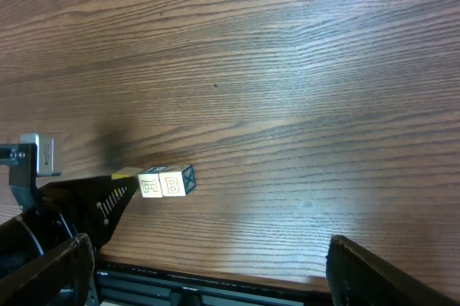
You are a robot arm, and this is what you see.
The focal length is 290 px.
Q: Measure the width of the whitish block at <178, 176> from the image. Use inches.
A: Just about 1.6in.
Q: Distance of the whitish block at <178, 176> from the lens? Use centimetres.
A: It's roughly 33.0cm from the lens.
